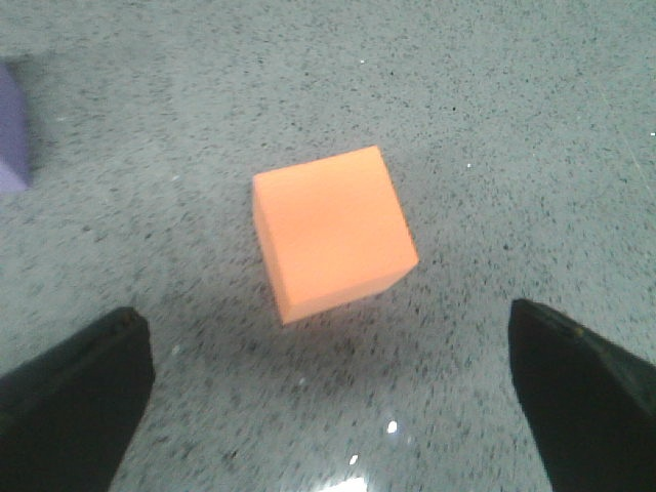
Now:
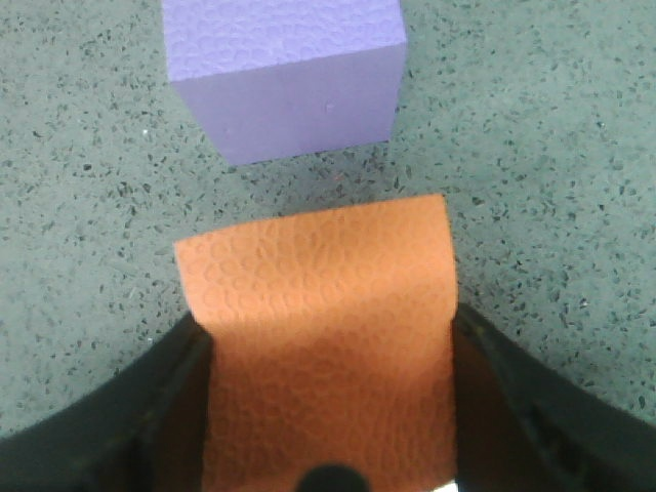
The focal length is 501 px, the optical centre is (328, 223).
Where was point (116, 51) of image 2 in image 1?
out of view
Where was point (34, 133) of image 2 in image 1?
out of view
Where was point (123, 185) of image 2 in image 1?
out of view
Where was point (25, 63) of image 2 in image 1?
out of view
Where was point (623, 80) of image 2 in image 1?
[199, 149]
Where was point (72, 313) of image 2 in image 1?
out of view
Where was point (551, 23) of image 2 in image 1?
[156, 110]
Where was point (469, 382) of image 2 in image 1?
on the gripper
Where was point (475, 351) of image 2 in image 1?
on the gripper
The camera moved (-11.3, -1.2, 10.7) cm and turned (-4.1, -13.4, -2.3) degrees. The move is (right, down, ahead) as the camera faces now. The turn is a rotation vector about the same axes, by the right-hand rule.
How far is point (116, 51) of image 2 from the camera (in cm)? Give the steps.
In image 1: out of view, so can't triangulate
Estimated depth ≈ 20.3 cm
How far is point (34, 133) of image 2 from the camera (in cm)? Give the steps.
In image 1: out of view, so can't triangulate
Estimated depth ≈ 19.5 cm
